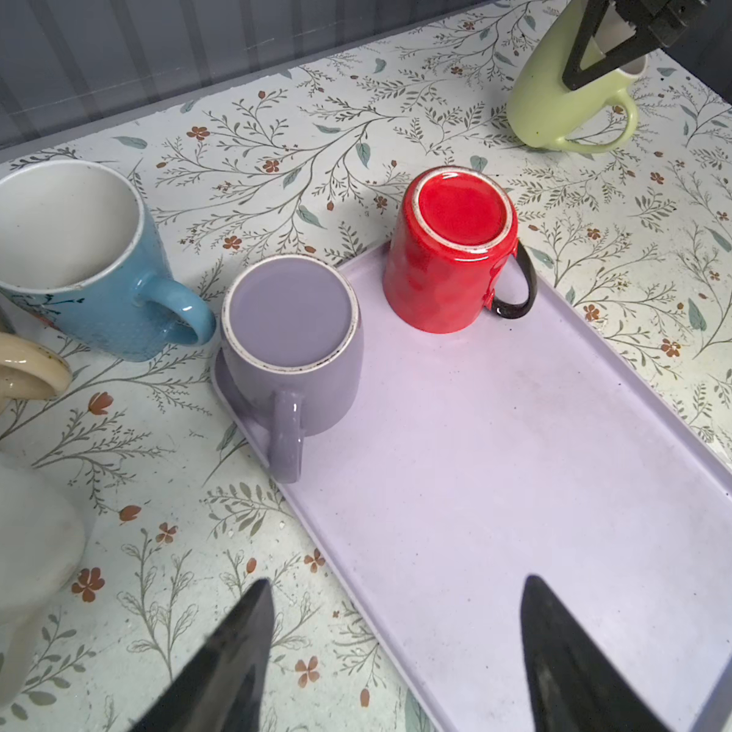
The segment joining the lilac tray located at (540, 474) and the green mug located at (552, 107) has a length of 30.7 cm.
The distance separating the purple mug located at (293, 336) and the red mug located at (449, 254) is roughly 11.1 cm.
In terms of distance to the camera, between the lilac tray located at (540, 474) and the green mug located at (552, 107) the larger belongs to the green mug.
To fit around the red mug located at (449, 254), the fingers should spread 9.5 cm.
